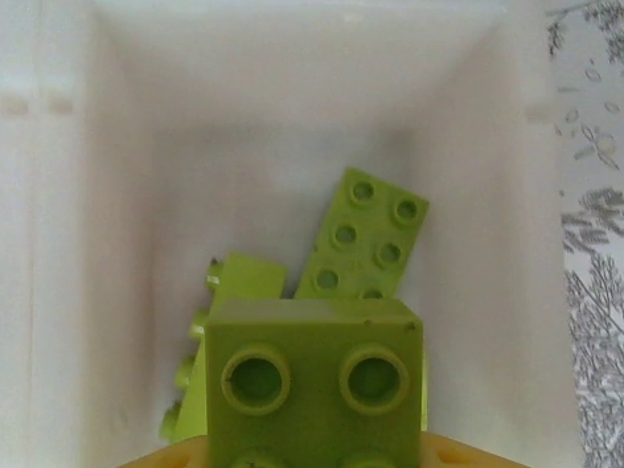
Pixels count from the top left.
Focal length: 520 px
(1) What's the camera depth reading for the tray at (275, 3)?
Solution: 12.6cm.
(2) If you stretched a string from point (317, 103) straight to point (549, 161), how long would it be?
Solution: 8.2cm.
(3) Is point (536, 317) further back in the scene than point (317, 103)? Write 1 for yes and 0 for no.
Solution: 0
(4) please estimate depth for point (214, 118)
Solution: 18.7cm.
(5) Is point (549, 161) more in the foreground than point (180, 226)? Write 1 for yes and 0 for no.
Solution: 1
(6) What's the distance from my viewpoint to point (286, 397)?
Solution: 6.9cm.
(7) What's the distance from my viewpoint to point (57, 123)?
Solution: 11.4cm.
